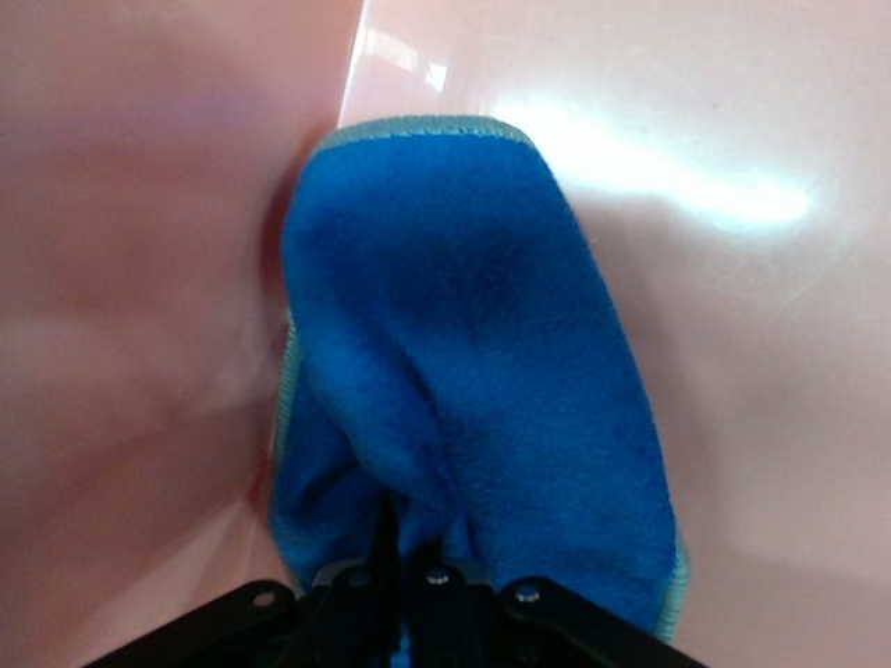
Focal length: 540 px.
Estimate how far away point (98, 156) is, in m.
0.092
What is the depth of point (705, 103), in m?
0.132
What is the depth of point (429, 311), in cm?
13.6
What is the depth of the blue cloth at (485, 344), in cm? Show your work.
Actual size ≈ 11.3 cm
Opposite edges: (476, 564), (495, 121)
Size in the image = √((495 - 476)² + (564 - 121)²) = 443 px
Depth = focal length · actual size / size in the image = 540 · 11.3 / 443 = 13.8 cm
